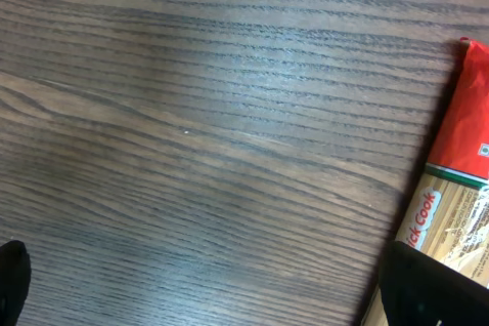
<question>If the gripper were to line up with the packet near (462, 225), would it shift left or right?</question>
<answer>right</answer>
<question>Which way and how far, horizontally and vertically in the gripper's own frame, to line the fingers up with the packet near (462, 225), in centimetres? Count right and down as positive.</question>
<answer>[12.5, 3.1]</answer>
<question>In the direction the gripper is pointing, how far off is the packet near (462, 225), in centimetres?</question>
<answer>5.2</answer>
